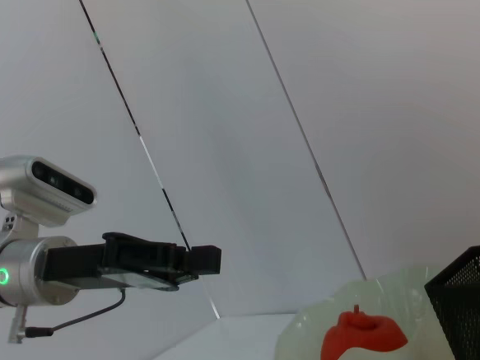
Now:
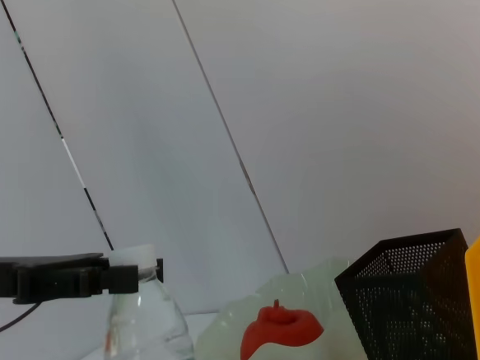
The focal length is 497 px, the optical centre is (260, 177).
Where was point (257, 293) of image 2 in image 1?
[334, 297]
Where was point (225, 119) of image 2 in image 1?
[301, 123]
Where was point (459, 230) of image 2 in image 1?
out of view
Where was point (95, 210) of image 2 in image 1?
[172, 210]
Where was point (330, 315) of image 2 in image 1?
[410, 323]
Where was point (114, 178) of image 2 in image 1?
[191, 181]
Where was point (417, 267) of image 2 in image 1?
out of view
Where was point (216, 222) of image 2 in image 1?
[291, 226]
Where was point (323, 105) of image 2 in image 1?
[404, 109]
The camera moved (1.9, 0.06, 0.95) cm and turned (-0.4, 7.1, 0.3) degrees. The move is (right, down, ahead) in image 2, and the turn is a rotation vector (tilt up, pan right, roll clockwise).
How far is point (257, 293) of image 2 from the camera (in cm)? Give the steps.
Same point in image 1: (334, 297)
Lens distortion: small
With the camera's turn undone = (334, 297) rotated by (0.4, -7.1, -0.3) degrees = (272, 292)
Shift in x = 272 - 257 = 15 px
Pixels from centre = 272 - 260 = 12 px
Depth = (focal length * move right - pixels from centre * move ahead) / shift = (497 * 1.9 - 12 * 0.95) / 15 = (944.3 - 11.4) / 15 = 932.9 / 15 = 62.2 cm
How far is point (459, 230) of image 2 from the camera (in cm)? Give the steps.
Same point in image 1: out of view, so can't triangulate
Estimated depth ~ 36.3 cm
